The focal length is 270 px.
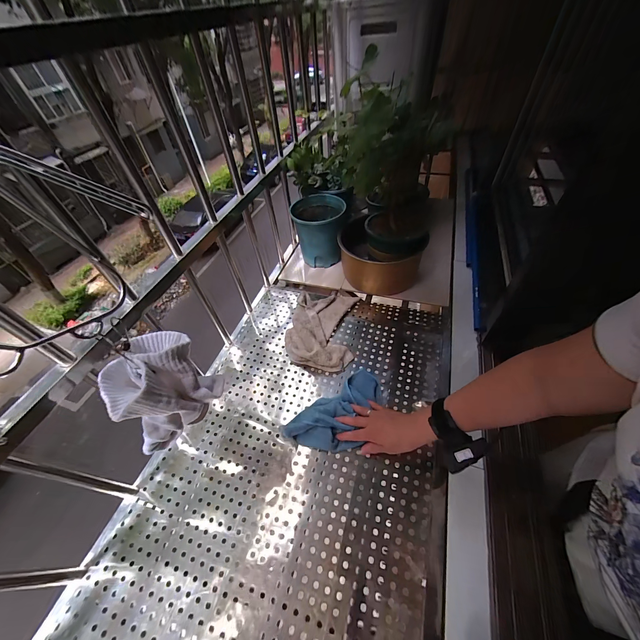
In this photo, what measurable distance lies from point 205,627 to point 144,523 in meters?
0.18

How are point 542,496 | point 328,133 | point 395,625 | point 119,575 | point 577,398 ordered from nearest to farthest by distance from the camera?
point 577,398 < point 395,625 < point 119,575 < point 542,496 < point 328,133

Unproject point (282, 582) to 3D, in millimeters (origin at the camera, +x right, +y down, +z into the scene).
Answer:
(-57, 402, 415)

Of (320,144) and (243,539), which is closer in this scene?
(243,539)

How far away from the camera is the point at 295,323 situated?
2.252 feet

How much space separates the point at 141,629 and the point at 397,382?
0.57m

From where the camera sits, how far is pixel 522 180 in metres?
1.07

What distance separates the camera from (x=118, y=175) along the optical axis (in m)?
0.38

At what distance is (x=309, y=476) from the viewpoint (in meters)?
0.50

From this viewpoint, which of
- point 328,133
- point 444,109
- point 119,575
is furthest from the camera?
point 444,109

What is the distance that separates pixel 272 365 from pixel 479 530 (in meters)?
0.49

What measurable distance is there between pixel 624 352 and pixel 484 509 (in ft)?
1.20

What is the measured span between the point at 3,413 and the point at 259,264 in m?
0.59

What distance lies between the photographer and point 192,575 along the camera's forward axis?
42.3 centimetres

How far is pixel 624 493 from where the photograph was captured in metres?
0.21

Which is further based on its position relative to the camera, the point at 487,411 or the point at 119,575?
the point at 119,575

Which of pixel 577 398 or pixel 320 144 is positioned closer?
pixel 577 398

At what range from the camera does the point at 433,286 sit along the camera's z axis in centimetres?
75.4

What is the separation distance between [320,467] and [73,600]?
0.41 meters

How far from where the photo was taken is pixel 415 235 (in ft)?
2.27

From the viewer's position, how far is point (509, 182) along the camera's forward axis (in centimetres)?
106.1

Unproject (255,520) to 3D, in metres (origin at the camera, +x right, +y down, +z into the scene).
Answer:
(-0.110, 0.343, 0.464)

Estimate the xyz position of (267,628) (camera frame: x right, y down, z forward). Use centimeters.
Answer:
(-7.4, 43.7, 38.3)
